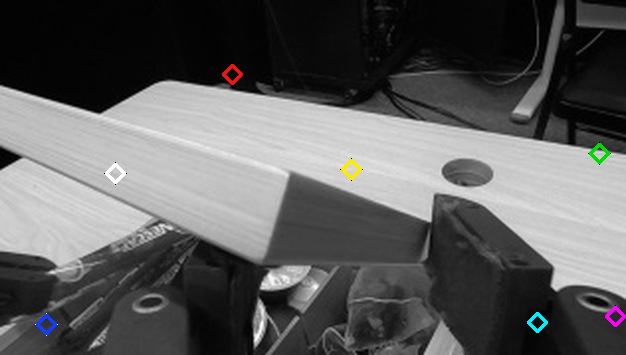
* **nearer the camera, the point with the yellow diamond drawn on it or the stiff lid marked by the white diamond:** stiff lid marked by the white diamond
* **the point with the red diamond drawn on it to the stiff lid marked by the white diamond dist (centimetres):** 198.3
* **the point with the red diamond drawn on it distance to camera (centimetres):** 197.2
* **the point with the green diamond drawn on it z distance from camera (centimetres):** 44.3
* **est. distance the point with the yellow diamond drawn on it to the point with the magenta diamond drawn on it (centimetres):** 40.9
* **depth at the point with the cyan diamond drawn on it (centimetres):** 7.0
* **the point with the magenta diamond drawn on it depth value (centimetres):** 6.4
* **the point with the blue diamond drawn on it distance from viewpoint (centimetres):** 25.7
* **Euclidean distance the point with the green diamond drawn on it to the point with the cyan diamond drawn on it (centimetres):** 45.5
